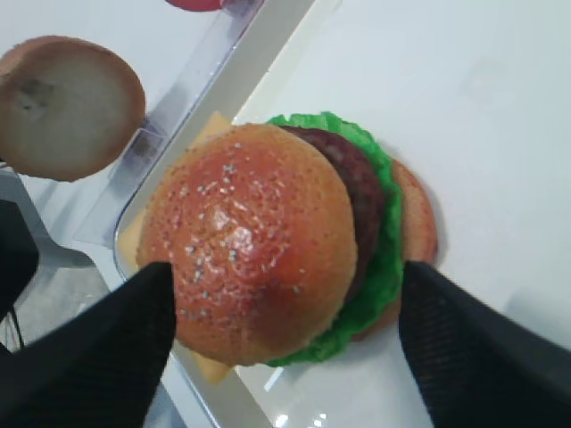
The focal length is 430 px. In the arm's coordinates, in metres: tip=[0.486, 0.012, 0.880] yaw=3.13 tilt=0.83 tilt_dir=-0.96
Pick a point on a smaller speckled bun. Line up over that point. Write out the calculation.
Smaller speckled bun: at (248, 216)
Spot straight below the gripper: (312, 292)
Offset right in the image: about -0.014 m
Offset up in the image: about 0.022 m
Image right, in the arm's axes = (cos(yaw), sin(yaw)) = (cos(3.13), sin(3.13)) = (-1.000, 0.012)
Image up, in the arm's axes = (-sin(yaw), cos(yaw)) = (-0.012, -1.000)
Move = offset right * image right + offset up * image up = -0.014 * (-1.000, 0.012) + 0.022 * (-0.012, -1.000) = (0.014, -0.022) m
New position = tip + move = (0.486, 0.012) + (0.014, -0.022) = (0.500, -0.010) m
Length of the move = sqrt(0.014^2 + (-0.022)^2) = 0.026 m
Lined up before moving (within 0.02 m)? 0.026 >= 0.02, so no
